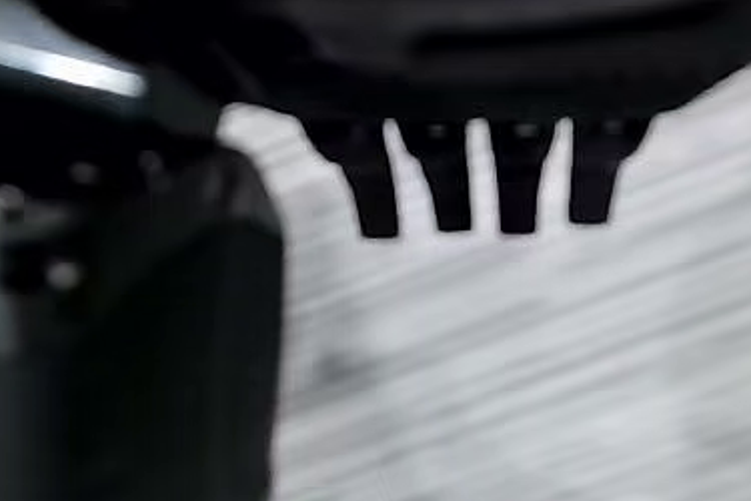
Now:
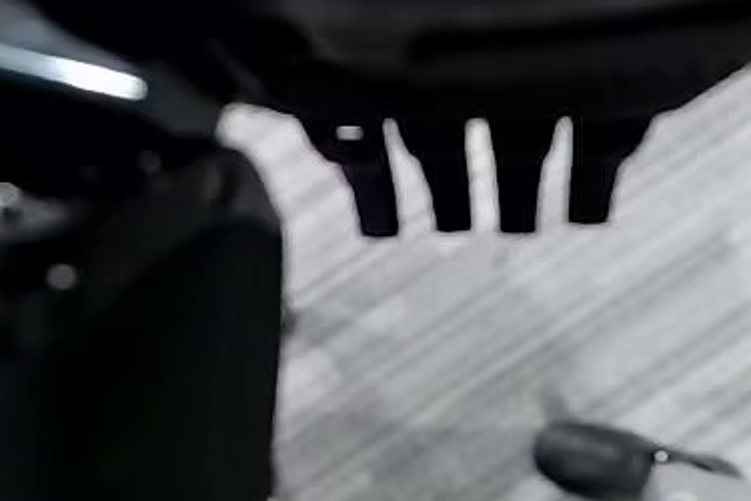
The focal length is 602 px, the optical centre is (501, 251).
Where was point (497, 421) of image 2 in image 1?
hidden
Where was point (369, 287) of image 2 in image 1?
hidden
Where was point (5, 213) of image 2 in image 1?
on the gripper
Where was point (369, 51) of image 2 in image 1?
on the gripper
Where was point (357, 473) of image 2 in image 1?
hidden
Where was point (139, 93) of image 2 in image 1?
on the gripper
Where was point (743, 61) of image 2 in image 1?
on the gripper
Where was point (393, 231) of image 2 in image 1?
on the gripper
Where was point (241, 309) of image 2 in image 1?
on the gripper
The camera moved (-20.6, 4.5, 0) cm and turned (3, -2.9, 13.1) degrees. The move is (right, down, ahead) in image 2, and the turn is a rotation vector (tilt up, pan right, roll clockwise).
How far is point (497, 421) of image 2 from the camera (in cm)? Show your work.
Same point in image 1: hidden, so can't triangulate
Depth ~ 62.4 cm
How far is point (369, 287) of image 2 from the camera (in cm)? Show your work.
Same point in image 1: hidden, so can't triangulate
Depth ~ 68.0 cm
